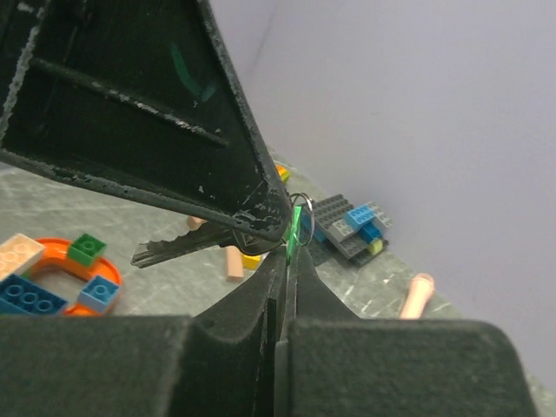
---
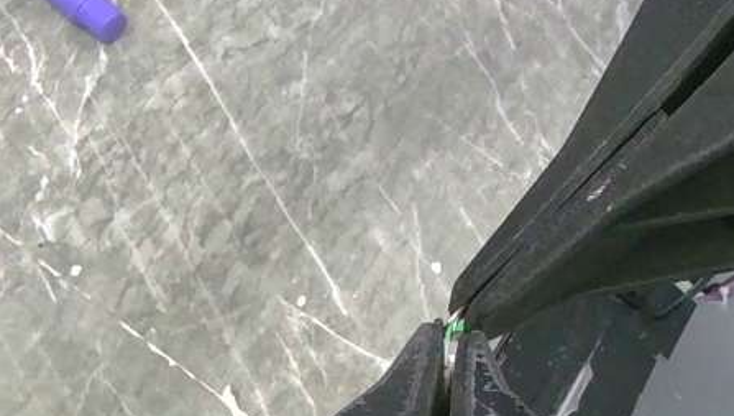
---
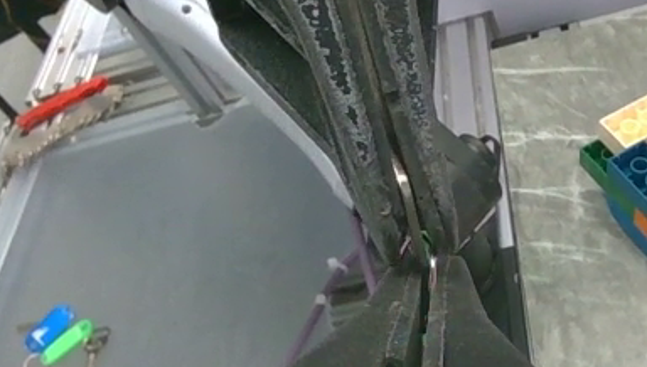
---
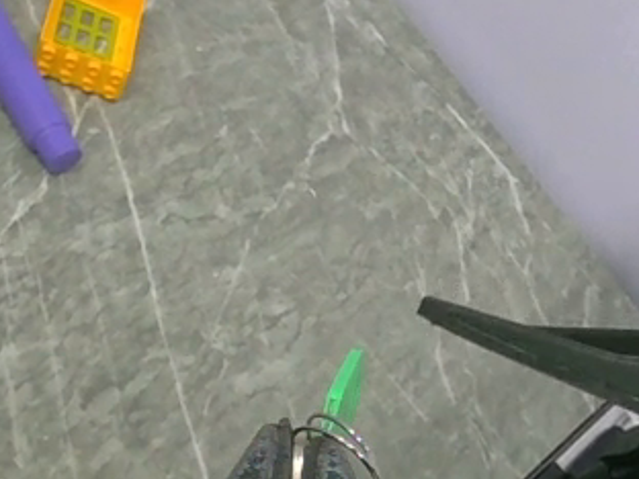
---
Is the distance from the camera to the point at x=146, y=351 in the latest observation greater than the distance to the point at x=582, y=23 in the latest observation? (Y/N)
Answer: N.
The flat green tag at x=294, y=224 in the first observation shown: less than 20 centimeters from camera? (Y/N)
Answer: Y.
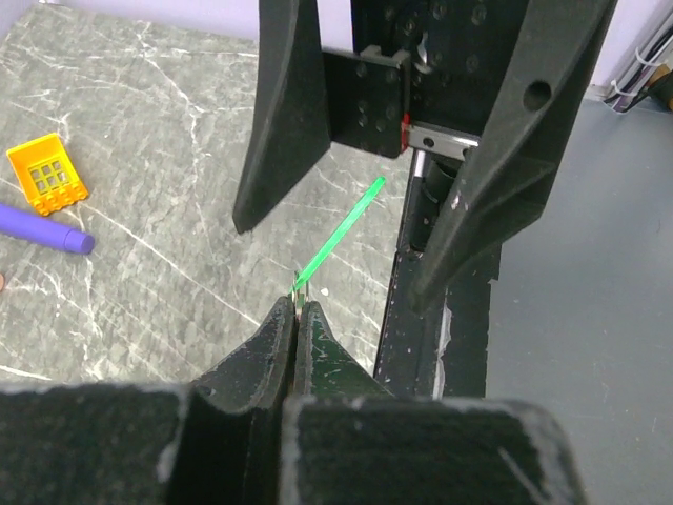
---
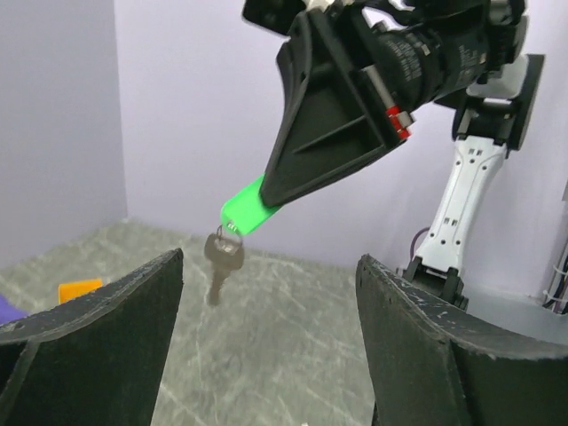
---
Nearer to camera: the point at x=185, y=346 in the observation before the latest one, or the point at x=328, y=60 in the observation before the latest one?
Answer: The point at x=328, y=60 in the observation before the latest one.
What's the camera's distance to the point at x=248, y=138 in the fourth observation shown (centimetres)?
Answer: Around 71.7 centimeters.
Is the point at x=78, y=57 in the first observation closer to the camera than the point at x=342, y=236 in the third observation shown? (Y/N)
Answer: Y.
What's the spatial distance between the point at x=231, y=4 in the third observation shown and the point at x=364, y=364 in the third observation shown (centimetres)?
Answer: Around 10.0 centimeters.
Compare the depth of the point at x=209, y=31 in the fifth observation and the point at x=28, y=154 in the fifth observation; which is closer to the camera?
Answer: The point at x=28, y=154 in the fifth observation.
